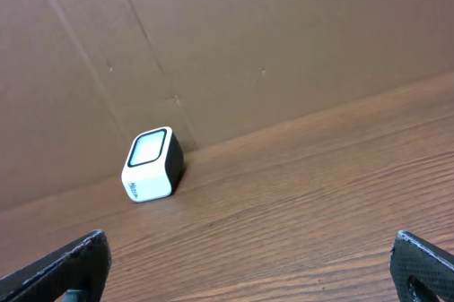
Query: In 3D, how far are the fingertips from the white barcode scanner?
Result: About 43.7 centimeters
